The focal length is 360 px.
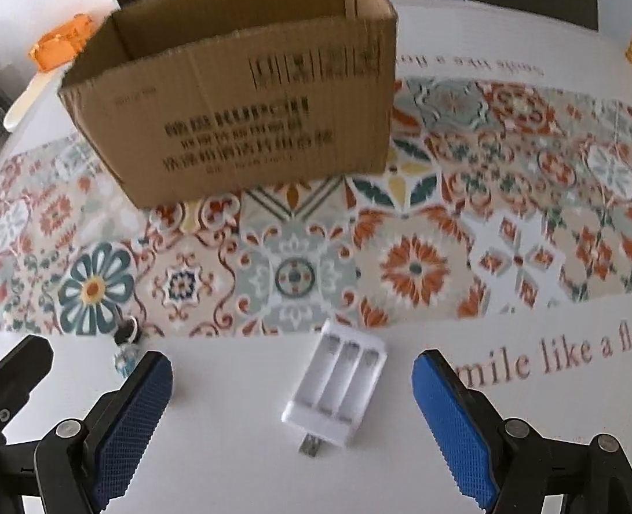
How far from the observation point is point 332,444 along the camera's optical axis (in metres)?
0.21

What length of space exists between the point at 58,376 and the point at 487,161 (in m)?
0.44

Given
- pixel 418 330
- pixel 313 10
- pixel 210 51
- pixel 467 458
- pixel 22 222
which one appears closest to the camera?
pixel 467 458

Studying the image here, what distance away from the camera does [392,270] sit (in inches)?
10.36

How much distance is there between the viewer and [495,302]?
0.24 m

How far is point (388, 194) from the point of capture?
11.67 inches

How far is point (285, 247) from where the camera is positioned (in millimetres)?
279

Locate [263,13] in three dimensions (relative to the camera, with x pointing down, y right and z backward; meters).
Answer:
(-0.233, -0.046, -0.281)

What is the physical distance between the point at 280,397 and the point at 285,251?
4.36 inches

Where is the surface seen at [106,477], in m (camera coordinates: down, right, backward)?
(0.050, -0.046, -0.059)

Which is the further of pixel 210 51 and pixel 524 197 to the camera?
pixel 524 197

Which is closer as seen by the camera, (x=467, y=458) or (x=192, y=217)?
(x=467, y=458)

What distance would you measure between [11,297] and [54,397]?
0.14 meters

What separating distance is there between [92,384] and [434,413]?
259 millimetres

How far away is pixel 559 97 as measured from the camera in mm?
362

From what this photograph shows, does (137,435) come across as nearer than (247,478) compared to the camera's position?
Yes

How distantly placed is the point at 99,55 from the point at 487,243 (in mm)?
363

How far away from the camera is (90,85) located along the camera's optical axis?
0.18 m

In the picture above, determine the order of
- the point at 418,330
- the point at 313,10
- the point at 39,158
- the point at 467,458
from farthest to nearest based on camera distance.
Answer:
the point at 39,158 → the point at 313,10 → the point at 418,330 → the point at 467,458

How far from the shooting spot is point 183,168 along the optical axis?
26.8cm

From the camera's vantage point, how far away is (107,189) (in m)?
0.33

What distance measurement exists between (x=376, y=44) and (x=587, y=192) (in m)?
0.27

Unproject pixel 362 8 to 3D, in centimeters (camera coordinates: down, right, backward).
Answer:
(-20.7, 4.2, -24.4)
